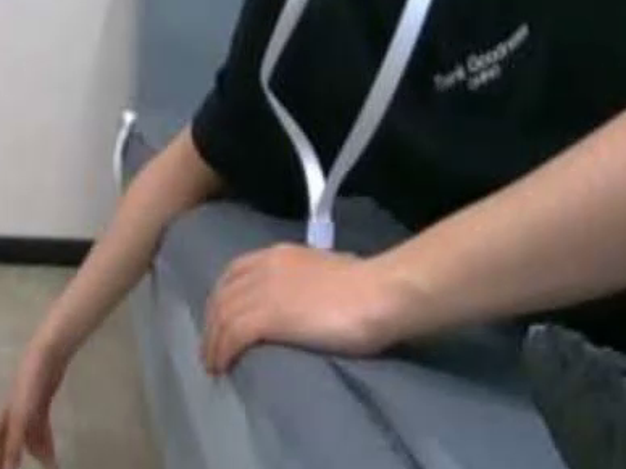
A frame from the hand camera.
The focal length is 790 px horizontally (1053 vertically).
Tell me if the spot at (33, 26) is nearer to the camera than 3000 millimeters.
Yes
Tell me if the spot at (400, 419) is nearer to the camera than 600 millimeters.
Yes
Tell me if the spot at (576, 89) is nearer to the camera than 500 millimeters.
No
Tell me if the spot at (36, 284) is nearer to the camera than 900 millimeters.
No
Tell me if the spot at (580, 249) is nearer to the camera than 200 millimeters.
No
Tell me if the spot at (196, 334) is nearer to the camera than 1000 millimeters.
Yes
